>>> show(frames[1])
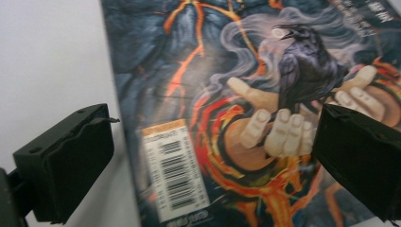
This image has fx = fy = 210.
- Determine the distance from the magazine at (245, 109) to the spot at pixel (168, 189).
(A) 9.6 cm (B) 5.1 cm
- (B) 5.1 cm
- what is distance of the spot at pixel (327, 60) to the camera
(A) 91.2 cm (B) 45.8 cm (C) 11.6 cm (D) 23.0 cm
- (C) 11.6 cm
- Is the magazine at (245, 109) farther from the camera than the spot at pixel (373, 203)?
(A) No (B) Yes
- (B) Yes
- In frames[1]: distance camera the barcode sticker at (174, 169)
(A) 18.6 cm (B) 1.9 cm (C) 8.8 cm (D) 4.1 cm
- (C) 8.8 cm
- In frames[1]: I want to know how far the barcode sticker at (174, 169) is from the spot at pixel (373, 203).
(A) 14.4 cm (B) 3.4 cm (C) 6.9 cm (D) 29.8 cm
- (C) 6.9 cm
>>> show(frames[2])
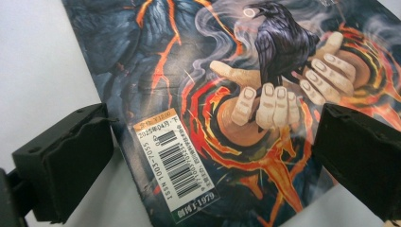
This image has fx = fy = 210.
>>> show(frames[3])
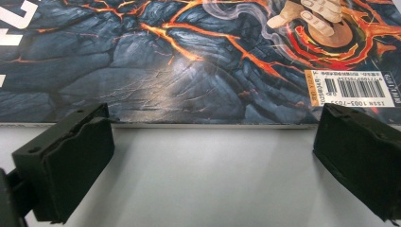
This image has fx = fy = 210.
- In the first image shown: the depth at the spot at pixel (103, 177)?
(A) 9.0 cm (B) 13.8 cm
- (A) 9.0 cm
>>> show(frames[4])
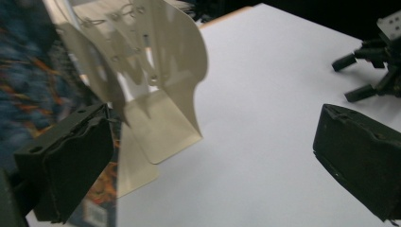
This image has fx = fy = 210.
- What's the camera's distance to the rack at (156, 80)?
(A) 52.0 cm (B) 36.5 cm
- (B) 36.5 cm
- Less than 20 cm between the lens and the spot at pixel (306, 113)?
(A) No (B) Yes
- (A) No
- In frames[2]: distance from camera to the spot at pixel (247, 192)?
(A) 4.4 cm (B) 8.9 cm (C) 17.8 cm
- (B) 8.9 cm
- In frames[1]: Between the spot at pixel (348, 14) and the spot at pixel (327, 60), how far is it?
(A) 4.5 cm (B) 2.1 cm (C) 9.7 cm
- (A) 4.5 cm
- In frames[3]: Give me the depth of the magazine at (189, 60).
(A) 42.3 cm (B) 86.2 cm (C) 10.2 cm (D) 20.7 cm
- (C) 10.2 cm
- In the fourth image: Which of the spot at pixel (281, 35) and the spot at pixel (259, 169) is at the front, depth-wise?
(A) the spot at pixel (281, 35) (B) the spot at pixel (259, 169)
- (B) the spot at pixel (259, 169)
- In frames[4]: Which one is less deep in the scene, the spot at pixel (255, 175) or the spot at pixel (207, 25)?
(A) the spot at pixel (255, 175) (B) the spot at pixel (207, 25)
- (A) the spot at pixel (255, 175)
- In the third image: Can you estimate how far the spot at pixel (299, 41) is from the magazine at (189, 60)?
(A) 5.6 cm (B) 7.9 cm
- (A) 5.6 cm
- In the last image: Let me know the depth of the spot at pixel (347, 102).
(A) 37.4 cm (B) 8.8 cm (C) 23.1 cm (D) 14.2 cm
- (A) 37.4 cm
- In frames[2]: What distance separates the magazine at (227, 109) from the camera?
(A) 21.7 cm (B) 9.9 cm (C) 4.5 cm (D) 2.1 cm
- (B) 9.9 cm
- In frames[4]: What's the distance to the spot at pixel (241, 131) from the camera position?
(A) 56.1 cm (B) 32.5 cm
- (B) 32.5 cm
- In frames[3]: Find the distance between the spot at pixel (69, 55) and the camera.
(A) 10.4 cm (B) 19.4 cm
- (A) 10.4 cm
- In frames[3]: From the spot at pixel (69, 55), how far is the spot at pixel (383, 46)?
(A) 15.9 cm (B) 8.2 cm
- (A) 15.9 cm
